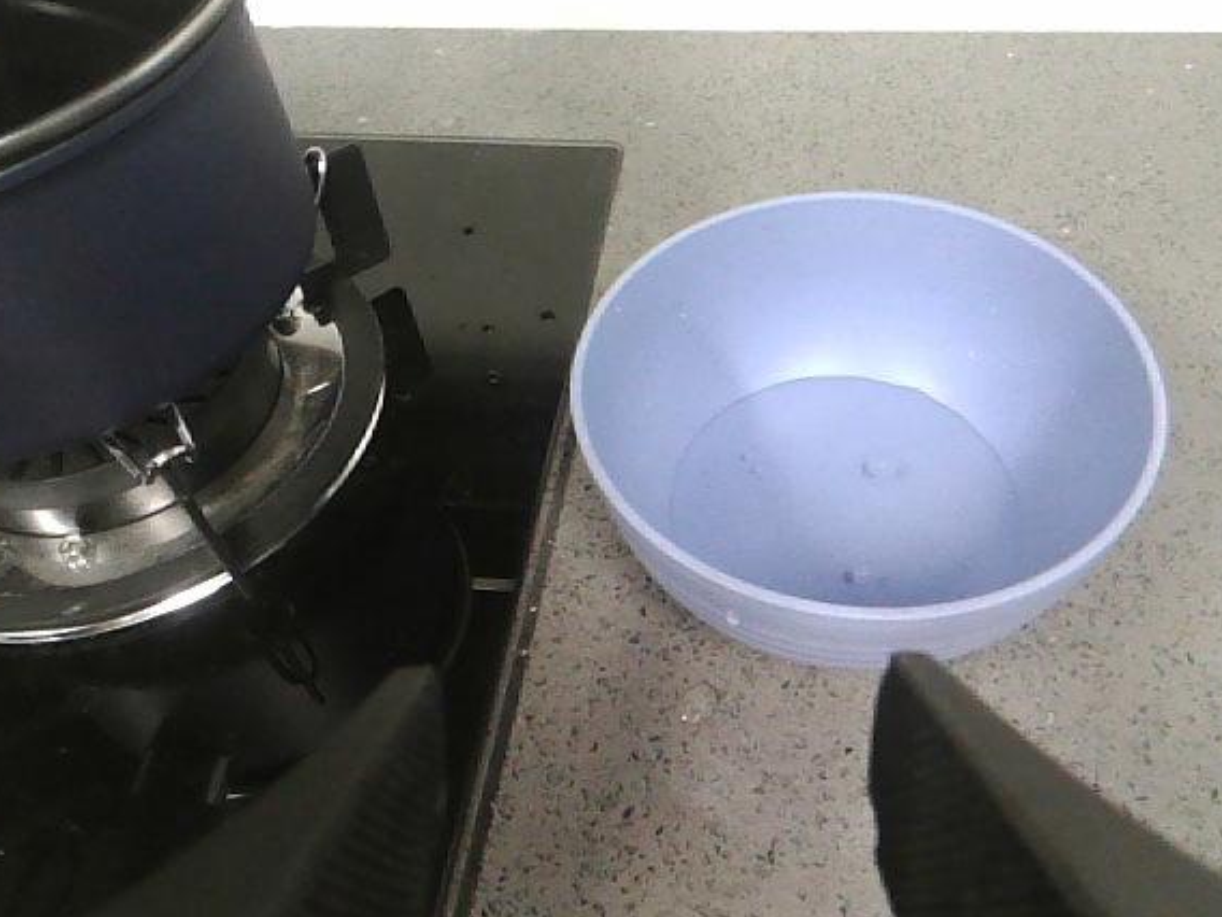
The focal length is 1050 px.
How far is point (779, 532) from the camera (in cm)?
31.9
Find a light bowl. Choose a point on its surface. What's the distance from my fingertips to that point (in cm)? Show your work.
Where the fingertips would meet: pixel (672, 735), depth ≈ 11.7 cm
Light bowl: pixel (870, 418), depth ≈ 34.1 cm
Ahead = object depth − fingertip depth = 34.1 − 11.7 = 22.4 cm
Right of the fingertips ≈ 6.5 cm
Down from the fingertips ≈ -4.2 cm
Total distance = √(ahead² + right² + down²) = √(22.4² + 6.5² + (-4.2)²) = 23.7 cm
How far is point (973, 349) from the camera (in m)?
0.325
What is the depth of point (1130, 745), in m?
0.278
